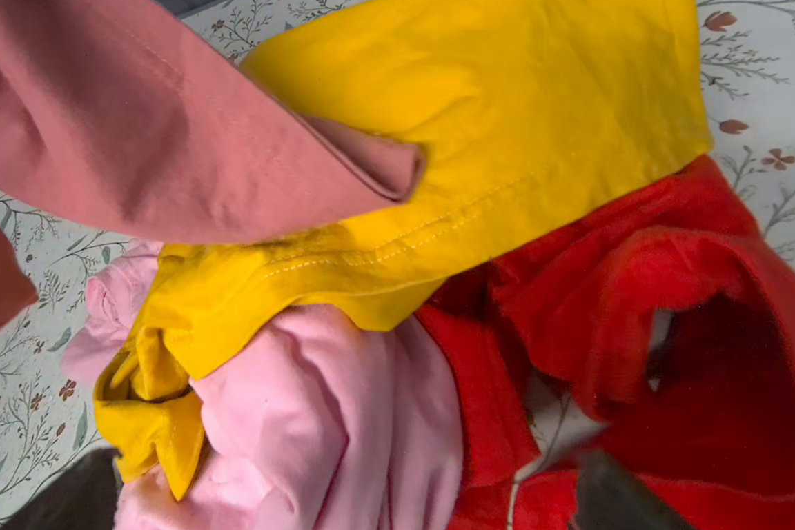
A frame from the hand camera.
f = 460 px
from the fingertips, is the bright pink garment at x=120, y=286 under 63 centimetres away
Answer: Yep
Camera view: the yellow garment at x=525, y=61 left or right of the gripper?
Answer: Right
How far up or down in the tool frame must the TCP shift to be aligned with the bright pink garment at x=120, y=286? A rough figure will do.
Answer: 12 centimetres down
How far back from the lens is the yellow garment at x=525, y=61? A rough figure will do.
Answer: ~18 centimetres
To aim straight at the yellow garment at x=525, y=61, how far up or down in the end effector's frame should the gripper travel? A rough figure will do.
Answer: 5 centimetres up
